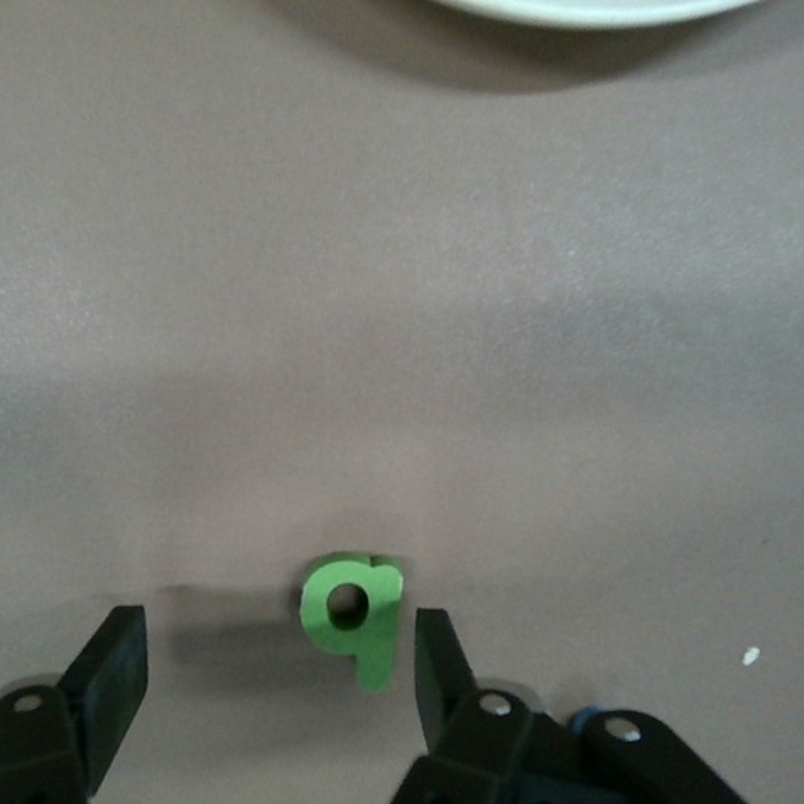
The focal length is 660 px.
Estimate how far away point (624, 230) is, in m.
0.156
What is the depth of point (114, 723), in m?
0.133
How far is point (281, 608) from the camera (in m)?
0.164
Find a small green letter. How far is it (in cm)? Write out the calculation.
Location: (350, 624)
Endpoints: (301, 614), (396, 626)
Size in pixels = √((396 − 301)² + (626 − 614)²) = 96 px
Physical size ≈ 2.3 cm
Depth = focal length × physical size ÷ size in pixels = 660 × 2.3 ÷ 96 = 15.8 cm
